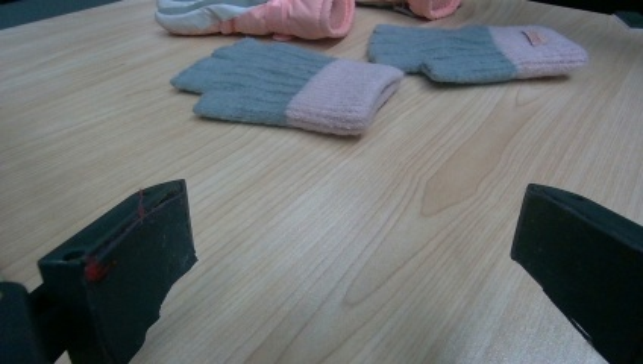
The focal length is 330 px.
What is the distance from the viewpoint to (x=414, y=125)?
0.210 metres

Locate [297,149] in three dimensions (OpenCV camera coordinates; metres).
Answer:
(-0.014, -0.020, 0.195)

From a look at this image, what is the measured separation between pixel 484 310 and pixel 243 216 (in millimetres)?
110

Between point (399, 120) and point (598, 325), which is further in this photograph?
point (399, 120)

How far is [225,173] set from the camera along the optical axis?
0.594 feet

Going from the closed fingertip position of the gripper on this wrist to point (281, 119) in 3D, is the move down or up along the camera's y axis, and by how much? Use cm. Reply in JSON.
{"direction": "up", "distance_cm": 4.7}

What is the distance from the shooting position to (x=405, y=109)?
223mm

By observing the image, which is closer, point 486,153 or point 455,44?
point 486,153

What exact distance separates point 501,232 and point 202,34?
31.4cm

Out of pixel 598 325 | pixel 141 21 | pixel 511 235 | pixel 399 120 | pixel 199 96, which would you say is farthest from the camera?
pixel 141 21

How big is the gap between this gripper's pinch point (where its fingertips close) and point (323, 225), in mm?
44

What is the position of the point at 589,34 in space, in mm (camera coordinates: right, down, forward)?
(255, -141, 312)

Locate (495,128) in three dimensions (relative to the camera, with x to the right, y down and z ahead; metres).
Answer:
(0.109, -0.034, 0.207)

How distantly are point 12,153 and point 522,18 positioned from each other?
0.453 meters

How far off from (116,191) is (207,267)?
7.6cm

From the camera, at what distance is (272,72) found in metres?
0.244

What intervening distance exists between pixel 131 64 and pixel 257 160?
186 millimetres

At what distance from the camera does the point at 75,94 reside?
24.9cm

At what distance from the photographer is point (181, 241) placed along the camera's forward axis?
0.085m

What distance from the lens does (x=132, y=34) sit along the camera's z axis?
338 mm

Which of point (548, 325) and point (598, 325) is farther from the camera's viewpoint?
point (548, 325)

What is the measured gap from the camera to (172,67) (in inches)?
11.01

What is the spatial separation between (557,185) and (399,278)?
10.4 centimetres

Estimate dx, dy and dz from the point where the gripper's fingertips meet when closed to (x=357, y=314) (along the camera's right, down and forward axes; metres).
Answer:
(0.004, 0.042, 0.010)

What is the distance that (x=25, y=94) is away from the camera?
251 millimetres

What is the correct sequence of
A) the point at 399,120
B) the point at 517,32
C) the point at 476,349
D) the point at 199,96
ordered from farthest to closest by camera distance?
the point at 517,32 > the point at 199,96 > the point at 399,120 > the point at 476,349

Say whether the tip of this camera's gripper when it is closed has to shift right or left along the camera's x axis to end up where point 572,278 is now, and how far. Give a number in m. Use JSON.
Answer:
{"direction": "right", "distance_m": 0.045}
